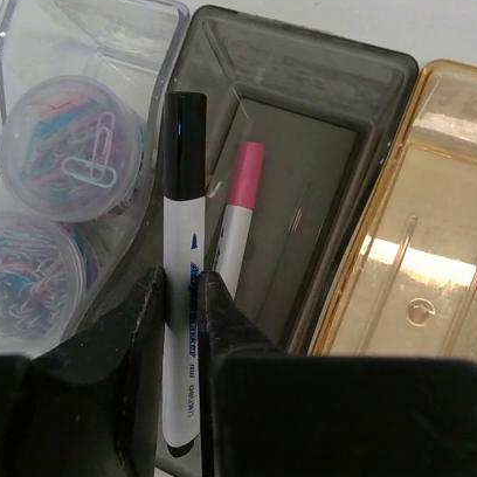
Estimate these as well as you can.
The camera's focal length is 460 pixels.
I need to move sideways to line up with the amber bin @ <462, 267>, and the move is 11.8 cm to the right.
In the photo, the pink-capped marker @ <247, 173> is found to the right of the gripper.
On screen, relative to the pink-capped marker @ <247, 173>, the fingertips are lower.
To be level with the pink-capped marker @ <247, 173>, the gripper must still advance 7.1 cm.
